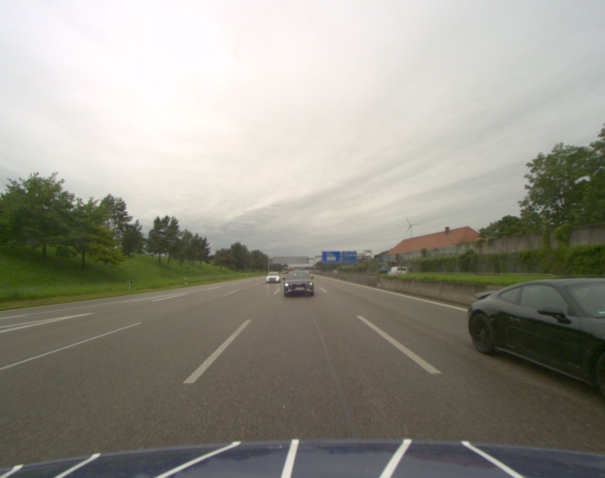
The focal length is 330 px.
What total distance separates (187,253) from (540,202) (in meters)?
68.2

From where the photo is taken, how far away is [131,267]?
170 ft

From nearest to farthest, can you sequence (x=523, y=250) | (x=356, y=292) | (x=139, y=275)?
1. (x=356, y=292)
2. (x=523, y=250)
3. (x=139, y=275)

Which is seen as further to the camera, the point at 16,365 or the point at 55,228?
the point at 55,228

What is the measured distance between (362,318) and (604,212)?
37706 millimetres

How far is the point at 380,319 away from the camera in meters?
10.3

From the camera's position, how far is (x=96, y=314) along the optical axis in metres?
14.1

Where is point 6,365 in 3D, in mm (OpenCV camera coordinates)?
(-5688, 2436, 6010)

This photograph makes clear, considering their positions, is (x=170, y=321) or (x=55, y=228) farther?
(x=55, y=228)

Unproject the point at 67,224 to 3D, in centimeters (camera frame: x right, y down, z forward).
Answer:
(-2683, -151, 3764)

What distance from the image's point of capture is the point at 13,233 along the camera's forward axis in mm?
33723

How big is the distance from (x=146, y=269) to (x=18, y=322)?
1832 inches

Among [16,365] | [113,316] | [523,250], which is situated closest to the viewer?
[16,365]

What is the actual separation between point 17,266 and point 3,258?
1.97 meters

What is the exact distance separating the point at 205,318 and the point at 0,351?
5.58 metres

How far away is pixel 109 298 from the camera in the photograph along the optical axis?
2414cm

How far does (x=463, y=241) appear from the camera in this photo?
230 feet

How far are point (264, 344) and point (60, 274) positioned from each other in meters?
37.3

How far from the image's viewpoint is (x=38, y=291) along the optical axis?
24.5 meters

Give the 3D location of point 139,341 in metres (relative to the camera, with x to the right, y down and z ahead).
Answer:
(-4.16, 2.62, 8.09)

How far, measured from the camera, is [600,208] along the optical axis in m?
35.6

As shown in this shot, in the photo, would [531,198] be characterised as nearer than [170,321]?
No

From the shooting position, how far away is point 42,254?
38821 mm
